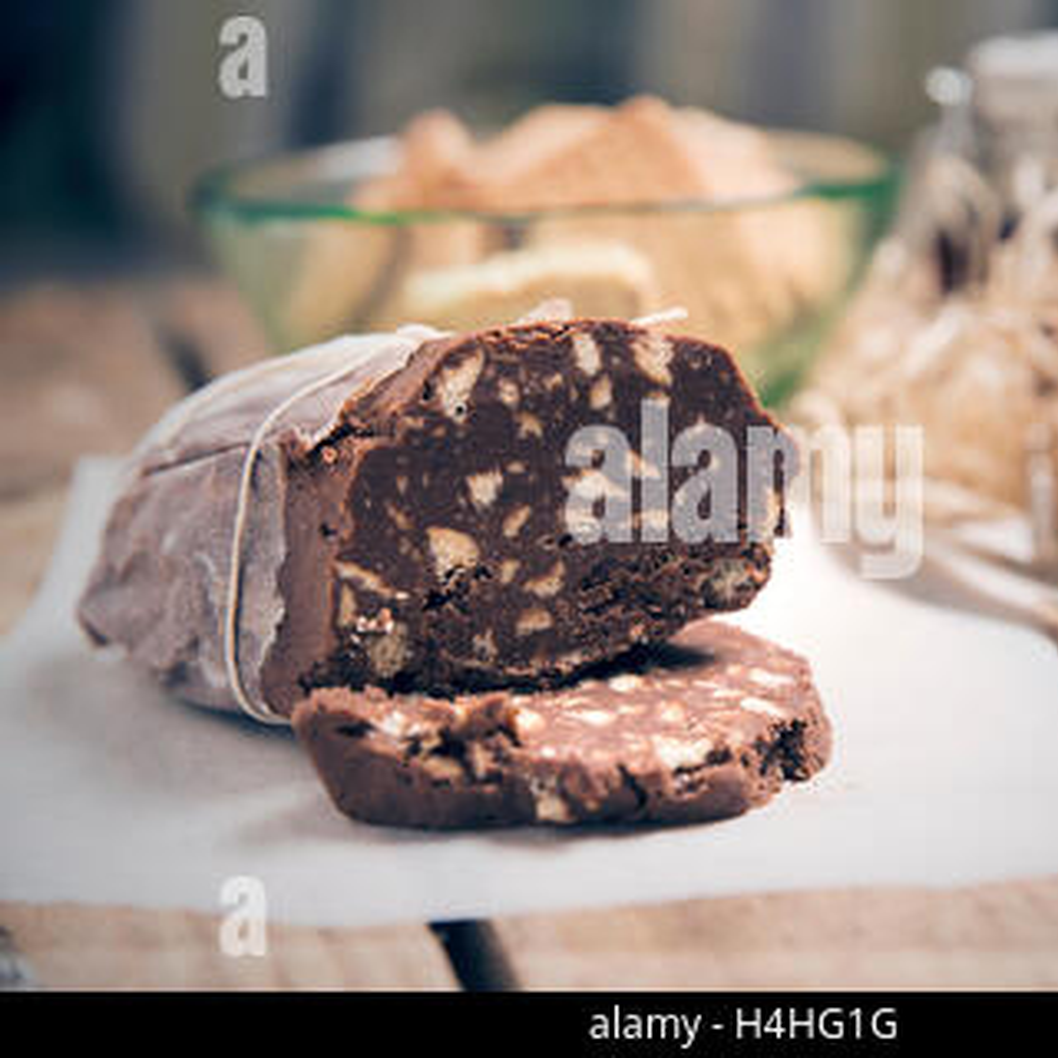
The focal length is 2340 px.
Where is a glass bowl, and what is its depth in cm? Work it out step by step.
Location: (550, 252)
Edges: (213, 246), (867, 252)
Size in the image = sqrt((867 - 213)**2 + (252 - 246)**2) = 654 px
Actual size ~ 17.7 cm
Depth = focal length * actual size / size in the image = 2340 * 17.7 / 654 = 63.3 cm
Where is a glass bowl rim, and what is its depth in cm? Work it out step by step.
Location: (299, 209)
Edges: (193, 196), (894, 183)
Size in the image = sqrt((894 - 193)**2 + (196 - 183)**2) = 701 px
Actual size ~ 20.0 cm
Depth = focal length * actual size / size in the image = 2340 * 20.0 / 701 = 66.8 cm
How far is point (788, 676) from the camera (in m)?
0.506
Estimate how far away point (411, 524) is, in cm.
49.3
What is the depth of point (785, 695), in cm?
49.7
